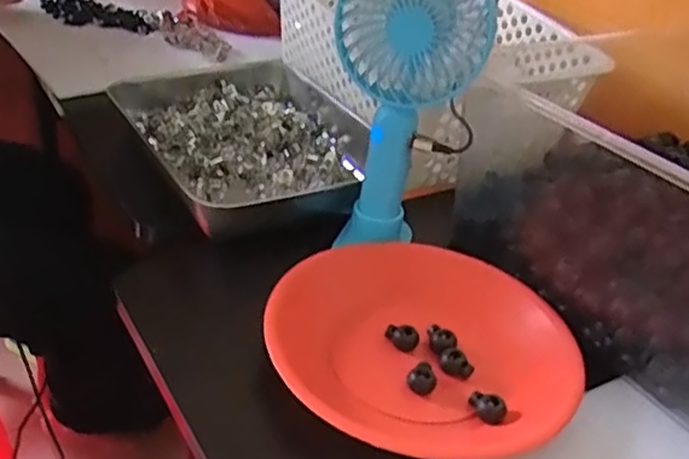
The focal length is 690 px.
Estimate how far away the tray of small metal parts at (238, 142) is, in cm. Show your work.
Opposite edges: (111, 87), (361, 179)
Real size ≈ 25.3 cm
Apparent size = √((361 − 111)² + (179 − 87)²) = 266 px
Depth = focal length × real size ÷ apparent size = 690 × 25.3 ÷ 266 = 65.6 cm
